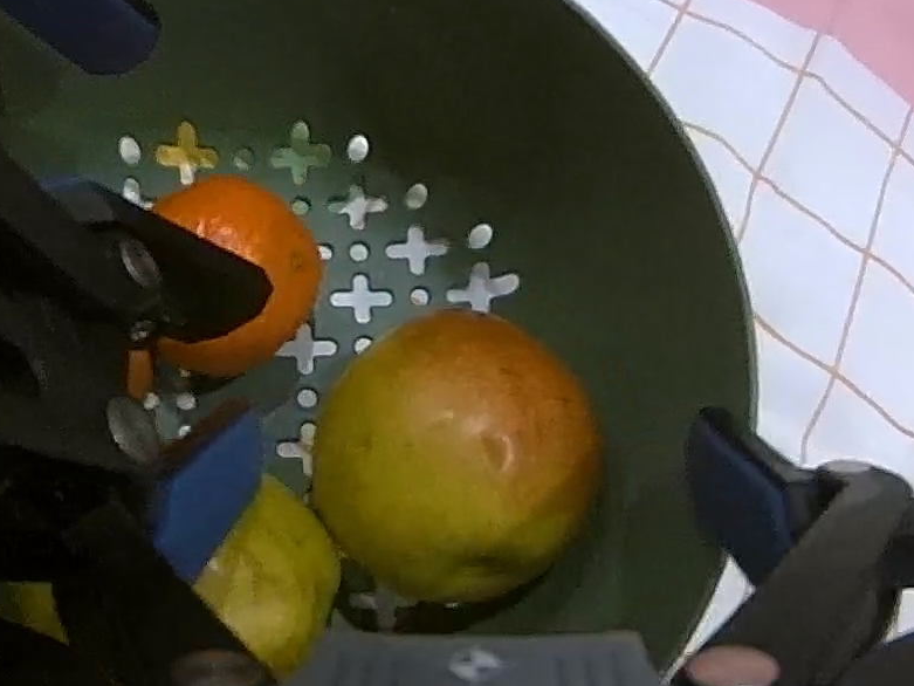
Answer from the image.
Question: Would sliding the larger orange-green fruit @ [454, 440] a little leftward in the image bring it nearer to the yellow-green fruit @ [272, 578]?
Answer: Yes.

Question: Hooking the yellow-green fruit @ [272, 578] and towing it rightward across the picture would take it which way, toward the centre or away from the centre?
Answer: Toward the centre.

